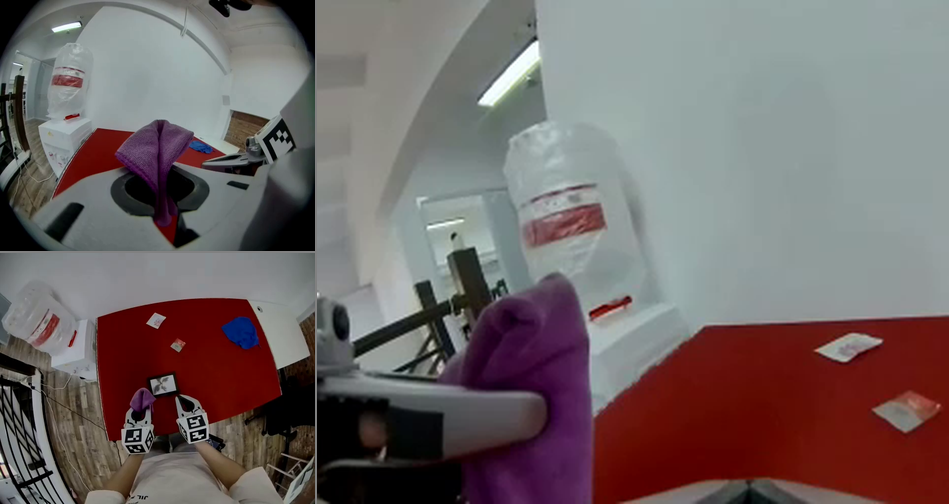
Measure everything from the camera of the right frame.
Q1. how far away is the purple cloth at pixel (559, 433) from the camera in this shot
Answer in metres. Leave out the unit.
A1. 0.143

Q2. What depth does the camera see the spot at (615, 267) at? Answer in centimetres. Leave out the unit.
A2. 72.1

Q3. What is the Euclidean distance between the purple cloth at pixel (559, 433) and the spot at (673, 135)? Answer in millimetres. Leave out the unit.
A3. 754

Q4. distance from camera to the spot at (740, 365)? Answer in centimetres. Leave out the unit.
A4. 52.0

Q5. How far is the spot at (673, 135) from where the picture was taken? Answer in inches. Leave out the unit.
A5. 30.7

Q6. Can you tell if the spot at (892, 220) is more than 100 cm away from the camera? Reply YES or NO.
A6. NO.

